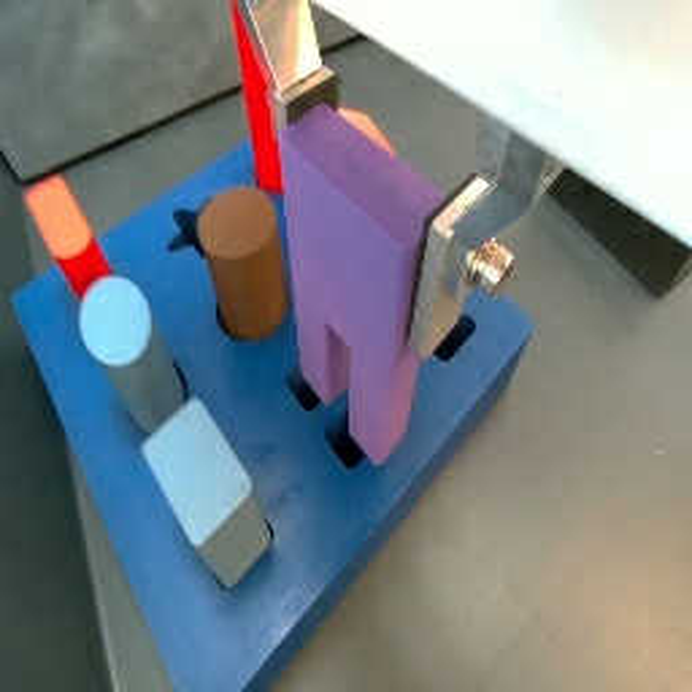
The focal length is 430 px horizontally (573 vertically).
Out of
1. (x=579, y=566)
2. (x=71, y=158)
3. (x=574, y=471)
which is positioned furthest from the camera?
(x=71, y=158)

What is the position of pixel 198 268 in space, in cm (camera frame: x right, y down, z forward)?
(-8.9, -3.8, 27.0)

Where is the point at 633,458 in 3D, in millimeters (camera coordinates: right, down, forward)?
(187, 52, 264)

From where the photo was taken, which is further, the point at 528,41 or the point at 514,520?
the point at 514,520

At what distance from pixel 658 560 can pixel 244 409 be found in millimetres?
240

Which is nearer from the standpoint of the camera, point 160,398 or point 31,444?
point 160,398

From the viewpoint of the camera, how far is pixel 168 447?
0.528 feet

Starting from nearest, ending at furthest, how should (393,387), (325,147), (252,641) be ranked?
(325,147) → (393,387) → (252,641)

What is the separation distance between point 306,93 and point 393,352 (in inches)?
2.76

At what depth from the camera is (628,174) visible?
0.205ft

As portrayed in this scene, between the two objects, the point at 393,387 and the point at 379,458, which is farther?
the point at 379,458

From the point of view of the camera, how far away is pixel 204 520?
14.9cm

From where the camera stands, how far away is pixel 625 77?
60 millimetres

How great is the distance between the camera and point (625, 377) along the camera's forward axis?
291 millimetres

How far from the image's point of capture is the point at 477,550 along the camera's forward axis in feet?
0.791

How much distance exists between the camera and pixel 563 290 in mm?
325

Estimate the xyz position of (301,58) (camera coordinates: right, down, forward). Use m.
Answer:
(-0.012, -0.071, 0.138)

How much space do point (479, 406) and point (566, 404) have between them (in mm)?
80

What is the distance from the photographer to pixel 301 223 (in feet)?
0.478

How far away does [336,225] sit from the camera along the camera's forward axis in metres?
0.131

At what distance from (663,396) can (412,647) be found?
0.701 feet

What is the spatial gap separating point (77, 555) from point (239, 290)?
14.8 cm

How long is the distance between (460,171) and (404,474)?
25.9 centimetres
